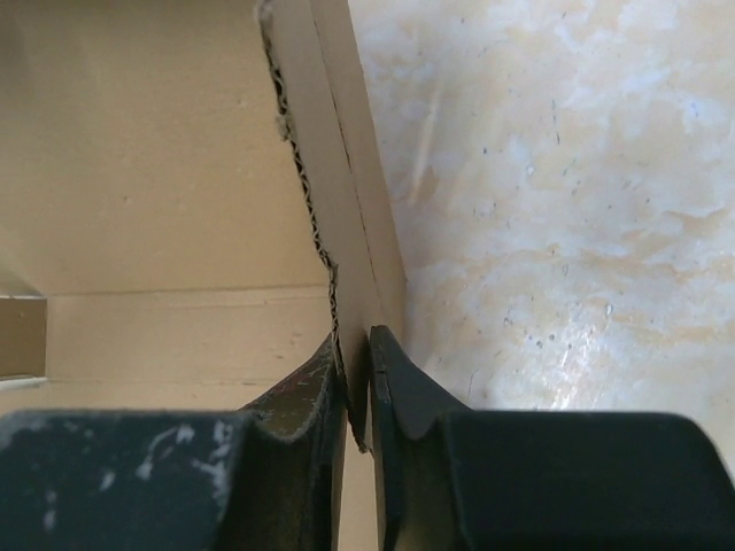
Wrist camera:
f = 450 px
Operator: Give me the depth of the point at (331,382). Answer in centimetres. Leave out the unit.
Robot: 10.1
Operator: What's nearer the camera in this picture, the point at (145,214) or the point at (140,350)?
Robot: point at (145,214)
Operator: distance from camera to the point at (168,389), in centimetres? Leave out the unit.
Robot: 29.0
